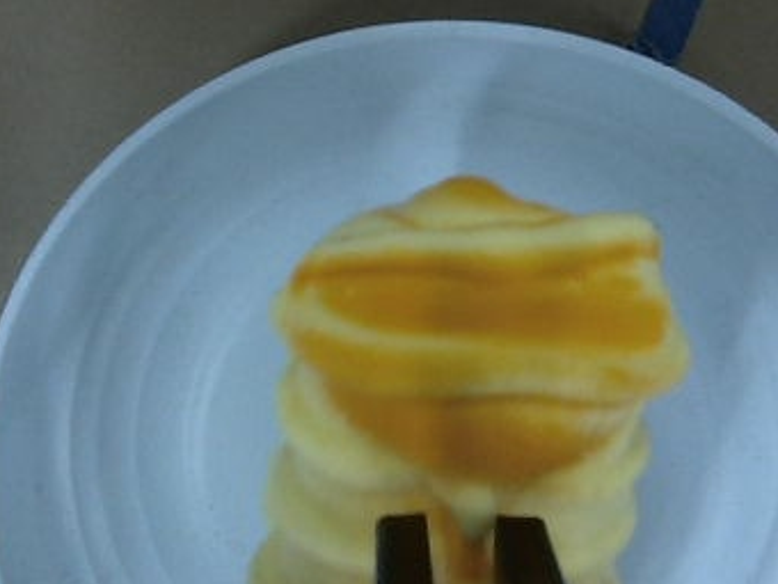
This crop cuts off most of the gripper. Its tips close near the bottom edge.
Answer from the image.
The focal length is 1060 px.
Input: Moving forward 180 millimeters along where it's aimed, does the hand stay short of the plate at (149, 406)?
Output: nope
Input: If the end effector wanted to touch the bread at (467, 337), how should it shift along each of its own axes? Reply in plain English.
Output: 0 millimeters right, 39 millimeters up and 4 millimeters back in the hand's frame.
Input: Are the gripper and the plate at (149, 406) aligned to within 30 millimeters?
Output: nope
